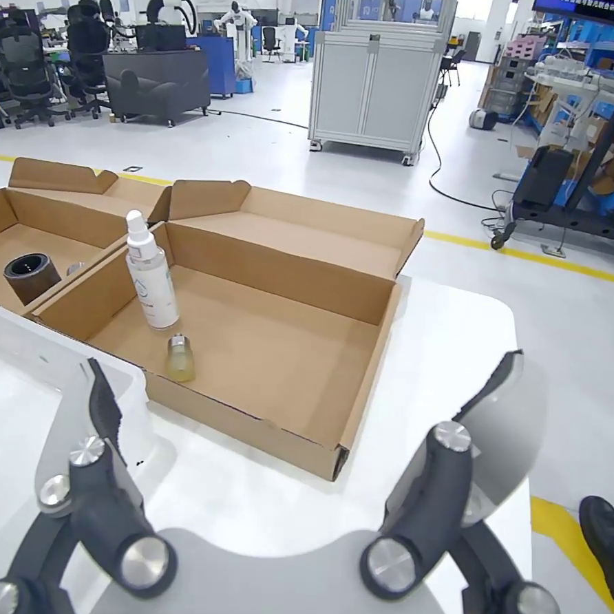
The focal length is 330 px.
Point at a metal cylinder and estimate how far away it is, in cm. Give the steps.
Location: (33, 274)
Opposite edges: (11, 288), (50, 260)
Apparent size = sqrt((50 - 11)^2 + (288 - 260)^2) = 48 px
Physical size: about 5.1 cm
Distance from the camera = focal length * physical size / apparent size = 330 * 5.1 / 48 = 35.1 cm
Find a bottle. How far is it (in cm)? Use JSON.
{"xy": [146, 259], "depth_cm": 32.8}
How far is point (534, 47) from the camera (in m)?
3.161
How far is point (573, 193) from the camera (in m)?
1.659
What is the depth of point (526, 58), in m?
3.318
